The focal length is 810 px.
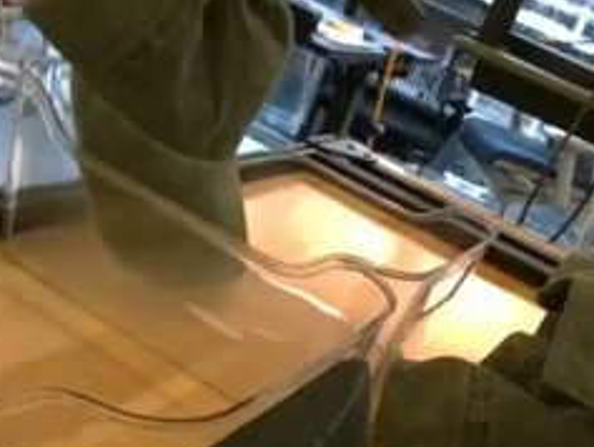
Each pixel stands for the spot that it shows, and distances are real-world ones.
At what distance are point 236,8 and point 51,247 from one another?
0.581 feet

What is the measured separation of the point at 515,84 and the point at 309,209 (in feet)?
1.927

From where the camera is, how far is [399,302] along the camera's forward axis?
0.363 metres

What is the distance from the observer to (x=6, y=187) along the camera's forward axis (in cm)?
49.7

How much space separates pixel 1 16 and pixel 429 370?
2.985 m

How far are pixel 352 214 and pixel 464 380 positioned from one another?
1.209 feet

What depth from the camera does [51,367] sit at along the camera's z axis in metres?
0.410

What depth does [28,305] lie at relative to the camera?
456 millimetres

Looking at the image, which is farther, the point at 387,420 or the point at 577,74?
the point at 577,74

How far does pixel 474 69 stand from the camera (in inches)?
49.06

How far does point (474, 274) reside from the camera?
0.728 m

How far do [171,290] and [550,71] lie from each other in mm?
874

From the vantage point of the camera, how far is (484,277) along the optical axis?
0.728 meters

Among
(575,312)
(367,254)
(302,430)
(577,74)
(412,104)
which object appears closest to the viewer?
(302,430)

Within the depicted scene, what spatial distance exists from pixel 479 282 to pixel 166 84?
0.380 metres

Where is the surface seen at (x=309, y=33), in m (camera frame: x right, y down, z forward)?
(0.042, -0.483, 2.122)

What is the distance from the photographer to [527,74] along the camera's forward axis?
1.170 m

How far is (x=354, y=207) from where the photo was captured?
0.782 m

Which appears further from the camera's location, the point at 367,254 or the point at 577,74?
the point at 577,74

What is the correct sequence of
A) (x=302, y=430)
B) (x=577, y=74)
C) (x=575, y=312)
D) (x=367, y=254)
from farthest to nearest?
(x=577, y=74), (x=367, y=254), (x=575, y=312), (x=302, y=430)

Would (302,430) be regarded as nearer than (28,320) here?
Yes

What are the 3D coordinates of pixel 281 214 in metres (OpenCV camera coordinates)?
(-0.010, -0.007, 0.704)

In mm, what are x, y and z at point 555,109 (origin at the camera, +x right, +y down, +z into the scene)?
(375, -166, 1140)
